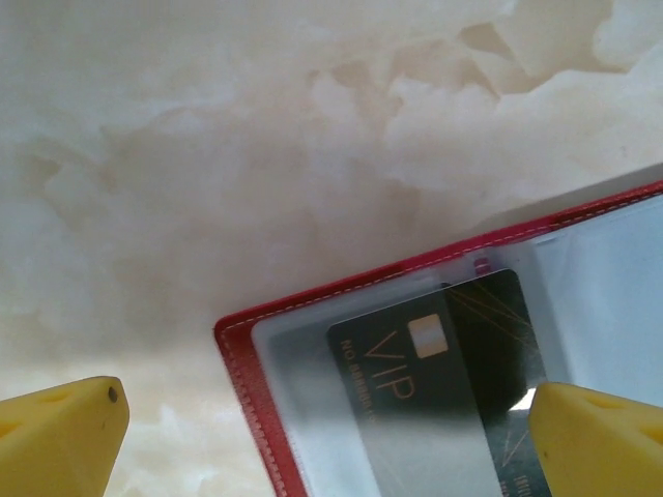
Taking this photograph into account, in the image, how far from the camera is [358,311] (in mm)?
118

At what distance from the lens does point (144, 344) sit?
127mm

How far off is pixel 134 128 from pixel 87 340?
67 millimetres

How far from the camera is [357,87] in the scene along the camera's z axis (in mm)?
114

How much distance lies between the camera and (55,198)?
0.122 m

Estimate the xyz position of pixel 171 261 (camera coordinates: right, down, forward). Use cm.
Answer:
(-4.6, 0.3, 12.3)

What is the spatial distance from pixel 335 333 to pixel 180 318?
4.8 cm

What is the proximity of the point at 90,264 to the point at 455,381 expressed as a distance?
115 millimetres

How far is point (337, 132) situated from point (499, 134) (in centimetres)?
4.6

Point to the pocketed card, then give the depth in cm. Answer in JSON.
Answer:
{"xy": [414, 384], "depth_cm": 11.8}

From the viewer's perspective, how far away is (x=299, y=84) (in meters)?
0.115

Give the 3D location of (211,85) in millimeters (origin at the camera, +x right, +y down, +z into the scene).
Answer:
(-32, -48, 116)

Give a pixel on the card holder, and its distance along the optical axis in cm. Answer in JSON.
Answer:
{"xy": [250, 398], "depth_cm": 12.7}

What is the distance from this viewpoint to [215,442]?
0.427ft

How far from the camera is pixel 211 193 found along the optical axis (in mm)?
120

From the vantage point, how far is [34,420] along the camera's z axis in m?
0.069
